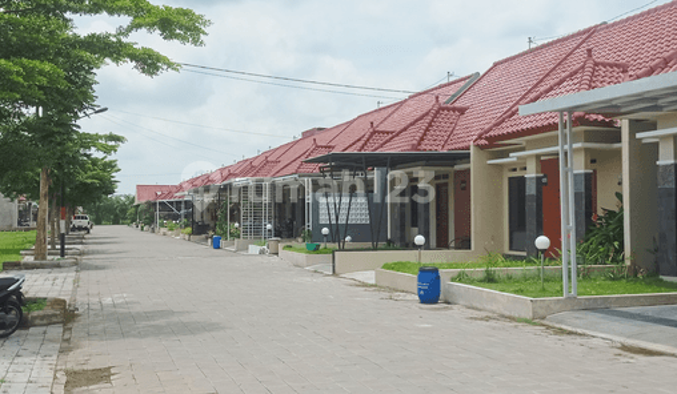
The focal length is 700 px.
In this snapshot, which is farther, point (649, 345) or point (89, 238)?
point (89, 238)

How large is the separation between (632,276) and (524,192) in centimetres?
560

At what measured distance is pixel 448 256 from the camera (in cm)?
1955

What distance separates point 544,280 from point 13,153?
10154mm

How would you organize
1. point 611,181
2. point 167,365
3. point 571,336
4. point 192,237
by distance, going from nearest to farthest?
point 167,365, point 571,336, point 611,181, point 192,237

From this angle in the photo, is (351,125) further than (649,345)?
Yes

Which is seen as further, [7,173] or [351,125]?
[351,125]

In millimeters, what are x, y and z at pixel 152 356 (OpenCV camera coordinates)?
(-2355, 2016, 8820)

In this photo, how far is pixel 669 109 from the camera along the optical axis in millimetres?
12087

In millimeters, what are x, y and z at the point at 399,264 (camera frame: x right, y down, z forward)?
(1523, 1696, 17815)

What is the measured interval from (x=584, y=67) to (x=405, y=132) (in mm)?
7026

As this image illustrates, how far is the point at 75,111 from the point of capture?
622 inches

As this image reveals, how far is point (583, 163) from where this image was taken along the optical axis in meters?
16.0

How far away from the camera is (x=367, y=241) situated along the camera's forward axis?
89.4 ft

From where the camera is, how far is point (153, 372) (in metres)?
7.91

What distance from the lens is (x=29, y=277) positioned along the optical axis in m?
19.4

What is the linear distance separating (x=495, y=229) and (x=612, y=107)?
842 cm

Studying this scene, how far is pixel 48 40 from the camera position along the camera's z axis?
10.6 meters

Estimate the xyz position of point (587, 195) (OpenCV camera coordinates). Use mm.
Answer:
(5597, -49, 16091)

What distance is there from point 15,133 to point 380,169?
52.0ft

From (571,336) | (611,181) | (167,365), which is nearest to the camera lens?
(167,365)

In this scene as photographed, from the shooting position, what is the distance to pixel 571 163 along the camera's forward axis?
37.9ft

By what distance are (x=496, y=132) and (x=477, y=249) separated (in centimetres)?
353
